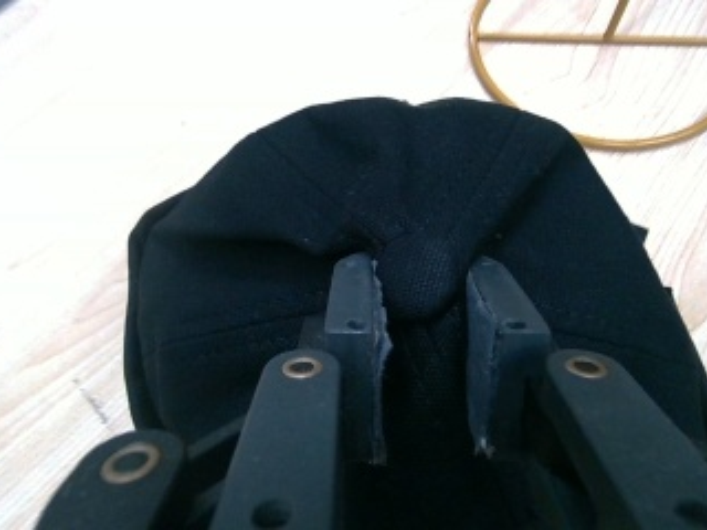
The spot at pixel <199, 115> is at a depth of 294 mm.
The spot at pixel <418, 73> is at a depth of 287 mm.
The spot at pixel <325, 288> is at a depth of 108 mm.
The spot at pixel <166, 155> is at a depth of 286 mm.
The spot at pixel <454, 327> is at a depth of 94 mm.
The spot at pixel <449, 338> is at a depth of 94 mm.
